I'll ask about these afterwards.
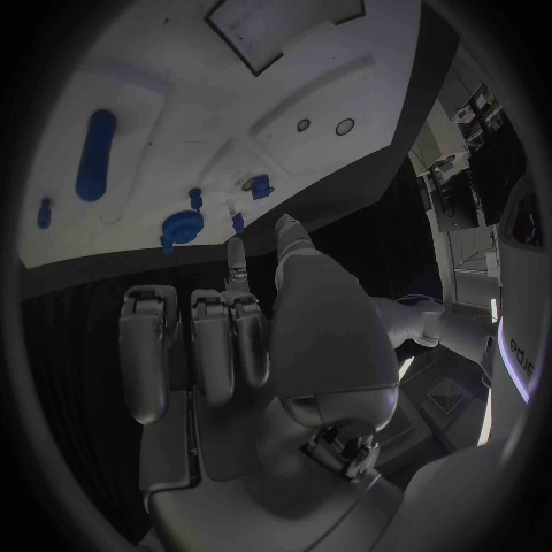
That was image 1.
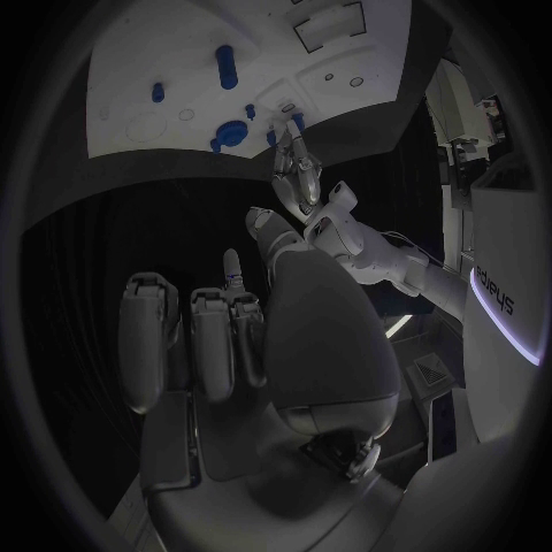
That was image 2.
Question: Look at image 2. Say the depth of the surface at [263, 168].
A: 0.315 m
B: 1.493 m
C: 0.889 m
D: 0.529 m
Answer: D: 0.529 m

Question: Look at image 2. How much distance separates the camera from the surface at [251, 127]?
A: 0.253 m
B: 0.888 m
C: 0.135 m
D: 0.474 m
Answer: A: 0.253 m

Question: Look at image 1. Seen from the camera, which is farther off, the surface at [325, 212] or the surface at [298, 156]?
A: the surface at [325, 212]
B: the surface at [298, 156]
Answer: A: the surface at [325, 212]

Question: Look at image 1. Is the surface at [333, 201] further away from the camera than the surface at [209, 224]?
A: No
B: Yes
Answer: B: Yes

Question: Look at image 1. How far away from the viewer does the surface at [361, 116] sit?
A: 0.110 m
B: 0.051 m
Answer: A: 0.110 m

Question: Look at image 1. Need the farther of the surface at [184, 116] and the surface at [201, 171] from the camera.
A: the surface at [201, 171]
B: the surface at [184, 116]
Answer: A: the surface at [201, 171]

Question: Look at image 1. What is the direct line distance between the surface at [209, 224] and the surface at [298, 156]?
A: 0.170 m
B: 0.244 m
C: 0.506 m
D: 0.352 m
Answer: A: 0.170 m

